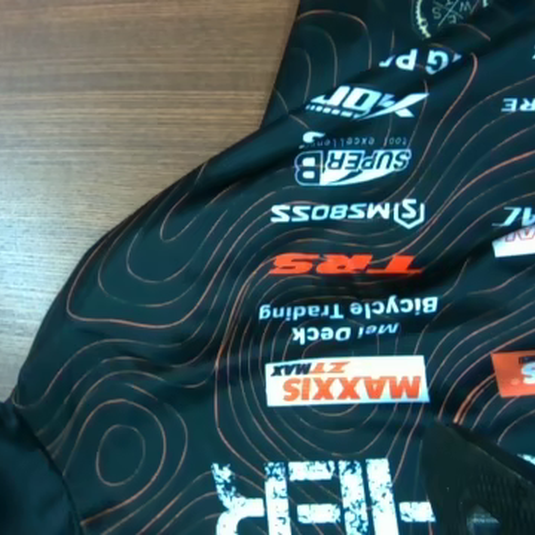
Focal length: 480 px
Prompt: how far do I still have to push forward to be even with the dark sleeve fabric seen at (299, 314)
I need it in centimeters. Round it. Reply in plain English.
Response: Measured along the approach axis, the fingertips are short of the dark sleeve fabric seen at (299, 314) by 16 cm.

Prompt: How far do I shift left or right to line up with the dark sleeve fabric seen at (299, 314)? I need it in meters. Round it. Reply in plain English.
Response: To line the gripper up with the dark sleeve fabric seen at (299, 314), it needs to move 0.05 m right.

